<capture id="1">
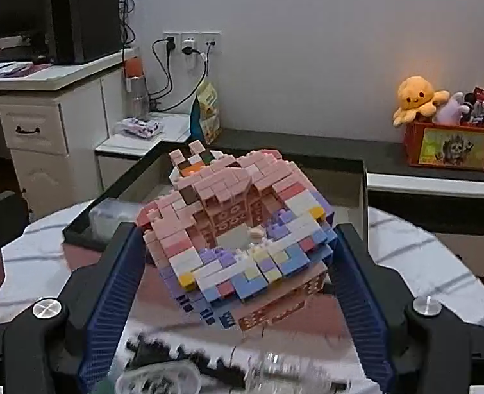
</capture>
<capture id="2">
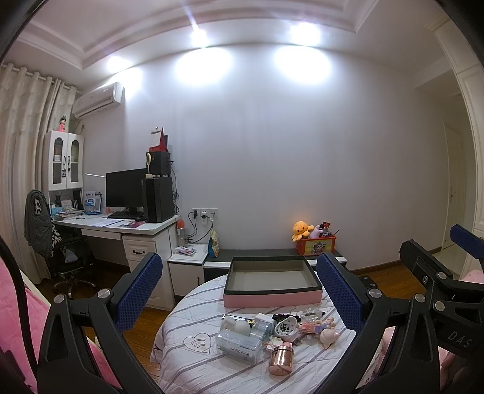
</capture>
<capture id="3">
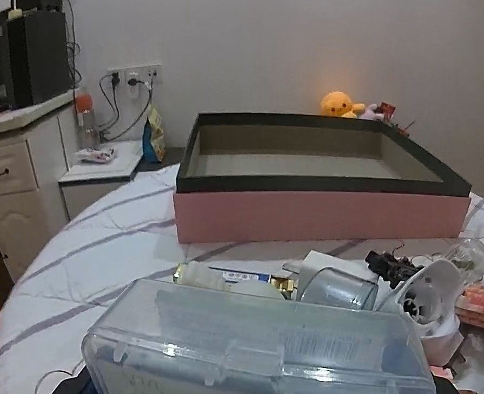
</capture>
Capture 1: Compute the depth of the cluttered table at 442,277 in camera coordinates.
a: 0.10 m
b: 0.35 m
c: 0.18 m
b
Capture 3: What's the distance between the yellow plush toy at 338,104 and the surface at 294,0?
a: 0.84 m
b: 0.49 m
b
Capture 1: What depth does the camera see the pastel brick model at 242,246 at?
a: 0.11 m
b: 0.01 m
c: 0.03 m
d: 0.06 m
a
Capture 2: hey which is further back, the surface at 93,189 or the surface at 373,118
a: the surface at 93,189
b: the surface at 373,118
a
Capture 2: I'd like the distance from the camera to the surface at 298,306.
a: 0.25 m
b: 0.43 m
b
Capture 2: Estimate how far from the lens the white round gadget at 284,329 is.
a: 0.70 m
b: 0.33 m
b
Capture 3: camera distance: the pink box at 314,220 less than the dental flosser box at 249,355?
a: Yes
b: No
b
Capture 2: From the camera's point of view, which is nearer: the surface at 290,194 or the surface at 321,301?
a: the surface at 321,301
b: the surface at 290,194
a
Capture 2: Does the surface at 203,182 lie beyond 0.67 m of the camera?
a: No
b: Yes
b
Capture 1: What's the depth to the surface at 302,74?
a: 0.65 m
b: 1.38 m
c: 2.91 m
b
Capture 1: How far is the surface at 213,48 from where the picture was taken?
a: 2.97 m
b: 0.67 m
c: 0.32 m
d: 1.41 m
d
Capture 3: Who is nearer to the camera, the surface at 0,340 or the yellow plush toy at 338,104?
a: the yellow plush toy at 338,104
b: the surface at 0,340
b
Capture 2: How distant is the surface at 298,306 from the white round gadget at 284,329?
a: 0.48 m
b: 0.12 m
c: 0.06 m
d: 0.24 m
b
